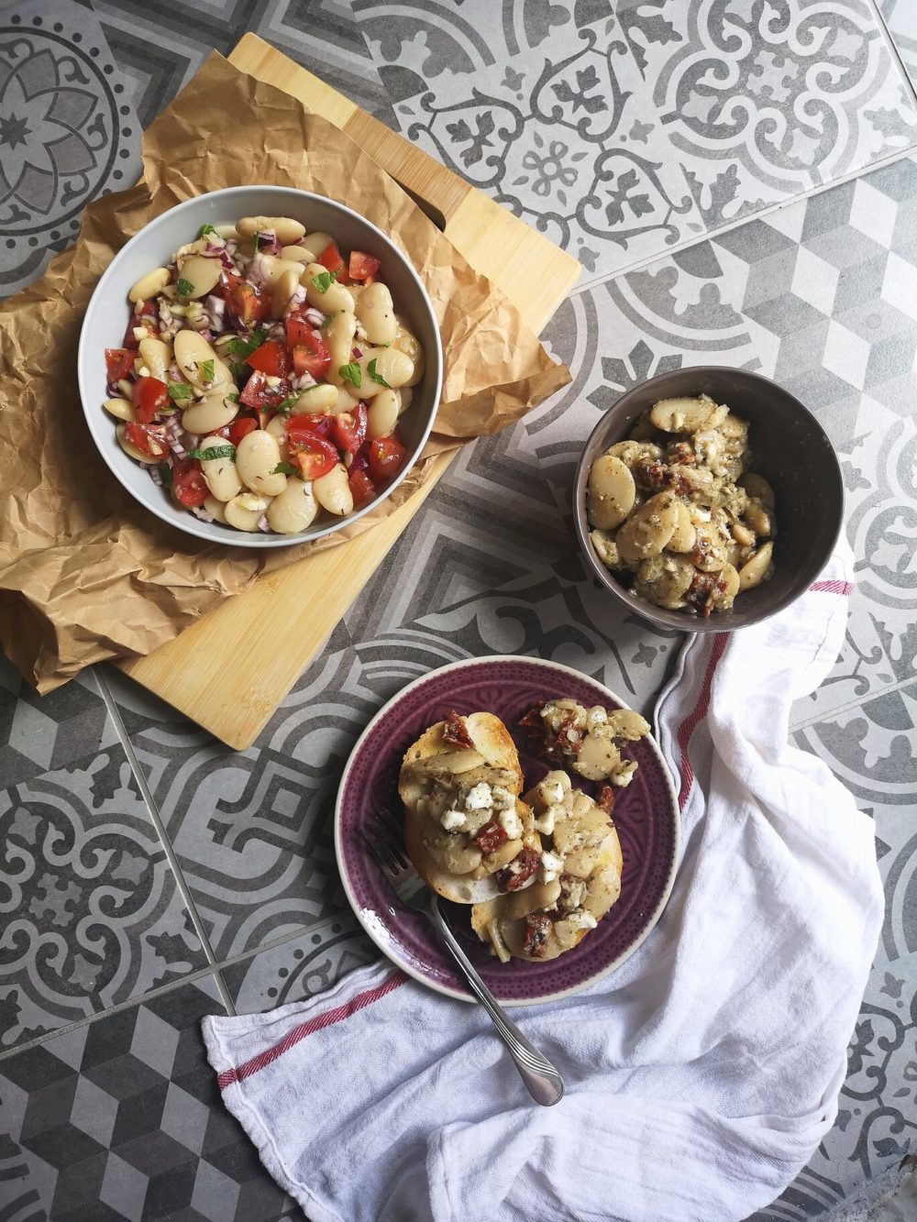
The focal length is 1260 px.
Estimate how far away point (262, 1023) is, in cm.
73.8
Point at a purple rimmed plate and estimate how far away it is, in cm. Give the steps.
Location: (629, 815)
Edge pixels: (380, 710), (629, 957)
Size in the image = √((629 - 380)² + (957 - 710)²) = 351 px
Actual size ≈ 19.9 cm
Distance = focal length × actual size / size in the image = 1260 × 19.9 / 351 = 71.4 cm
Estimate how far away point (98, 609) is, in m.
0.660
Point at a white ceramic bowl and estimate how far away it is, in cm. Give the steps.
Location: (160, 253)
Edge pixels: (80, 395), (417, 275)
Size in the image = √((417 - 80)² + (395 - 275)²) = 358 px
Actual size ≈ 18.8 cm
Distance = focal length × actual size / size in the image = 1260 × 18.8 / 358 = 66.2 cm
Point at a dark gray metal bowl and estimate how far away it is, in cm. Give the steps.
Location: (772, 458)
Edge pixels: (657, 378), (811, 583)
Size in the image = √((811 - 657)² + (583 - 378)²) = 256 px
Actual size ≈ 13.9 cm
Distance = focal length × actual size / size in the image = 1260 × 13.9 / 256 = 68.4 cm
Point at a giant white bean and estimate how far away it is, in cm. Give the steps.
Location: (340, 342)
Edge pixels: (334, 384), (344, 309)
Size in the image = √((344 - 334)² + (384 - 309)²) = 76 px
Actual size ≈ 3.9 cm
Distance = focal length × actual size / size in the image = 1260 × 3.9 / 76 = 64.7 cm
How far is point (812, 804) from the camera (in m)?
0.733
